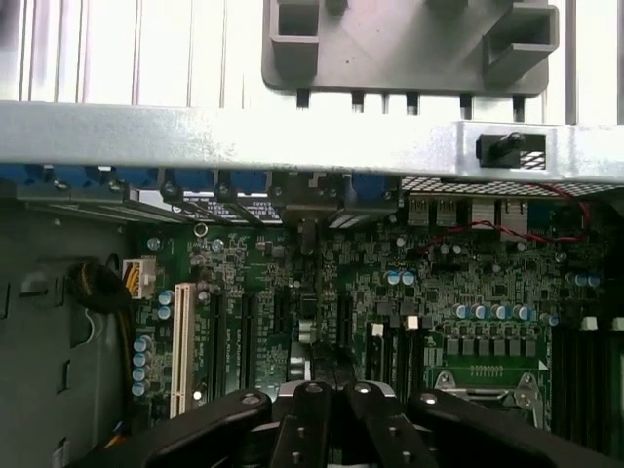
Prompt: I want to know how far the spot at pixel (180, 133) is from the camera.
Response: 10.3 cm or so.

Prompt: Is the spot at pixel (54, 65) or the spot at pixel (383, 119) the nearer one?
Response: The closer one is the spot at pixel (383, 119).

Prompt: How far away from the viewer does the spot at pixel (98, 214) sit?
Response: Roughly 19.3 cm.

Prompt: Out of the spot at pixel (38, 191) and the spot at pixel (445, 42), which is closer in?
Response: The spot at pixel (38, 191) is nearer the lens.

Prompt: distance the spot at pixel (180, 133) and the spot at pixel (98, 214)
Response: The distance is about 11.7 cm.

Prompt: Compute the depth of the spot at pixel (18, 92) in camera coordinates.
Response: Its depth is about 27.2 cm.

